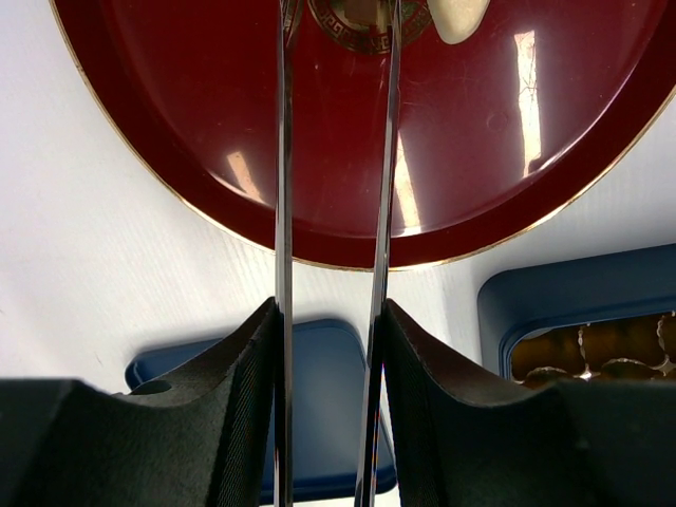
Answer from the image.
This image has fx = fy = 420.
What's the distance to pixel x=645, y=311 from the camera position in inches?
8.3 inches
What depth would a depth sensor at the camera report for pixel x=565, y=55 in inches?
8.2 inches
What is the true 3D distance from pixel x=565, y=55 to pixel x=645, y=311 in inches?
5.4 inches
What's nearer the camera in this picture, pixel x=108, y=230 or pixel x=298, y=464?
pixel x=108, y=230
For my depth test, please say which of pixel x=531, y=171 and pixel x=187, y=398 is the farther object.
pixel x=531, y=171
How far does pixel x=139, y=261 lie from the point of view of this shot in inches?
11.1 inches
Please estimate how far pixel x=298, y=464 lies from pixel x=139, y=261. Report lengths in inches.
8.9 inches
